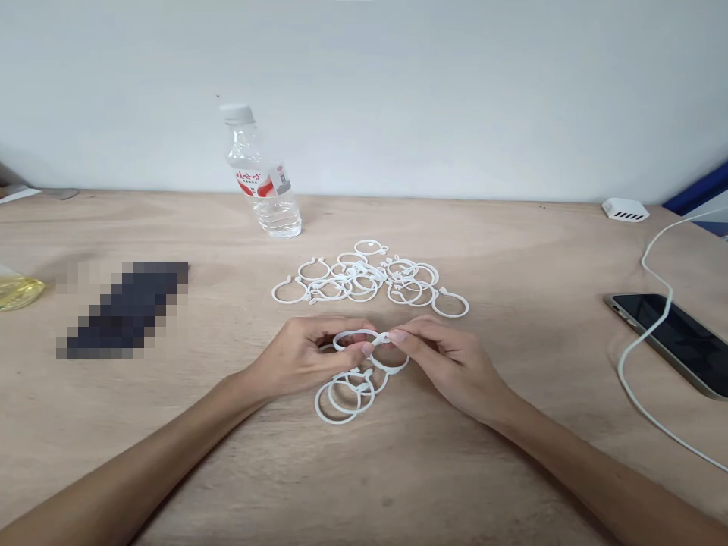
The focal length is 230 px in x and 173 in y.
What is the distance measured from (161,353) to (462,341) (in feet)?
1.02

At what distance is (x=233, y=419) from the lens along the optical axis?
7.08 inches

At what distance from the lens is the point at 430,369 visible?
0.19 m

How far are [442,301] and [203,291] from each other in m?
0.33

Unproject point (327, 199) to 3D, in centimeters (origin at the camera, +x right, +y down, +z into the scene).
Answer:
(-8.3, -21.5, 51.4)

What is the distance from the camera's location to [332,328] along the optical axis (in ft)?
0.70

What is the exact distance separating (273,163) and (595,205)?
2.224ft

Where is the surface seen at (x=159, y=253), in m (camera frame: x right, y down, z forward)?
(-0.327, -0.041, 0.362)

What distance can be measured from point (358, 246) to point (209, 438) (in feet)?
1.08

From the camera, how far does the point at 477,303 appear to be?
0.32 m

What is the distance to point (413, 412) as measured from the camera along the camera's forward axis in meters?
0.22

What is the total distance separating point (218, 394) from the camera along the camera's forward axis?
7.33 inches

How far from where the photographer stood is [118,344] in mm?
285

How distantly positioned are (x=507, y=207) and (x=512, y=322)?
357 millimetres

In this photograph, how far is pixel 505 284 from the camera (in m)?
0.34

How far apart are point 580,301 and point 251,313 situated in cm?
43.6

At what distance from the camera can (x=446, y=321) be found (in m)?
0.30

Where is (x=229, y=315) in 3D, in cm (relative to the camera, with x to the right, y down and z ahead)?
(-16.9, 7.1, 28.8)
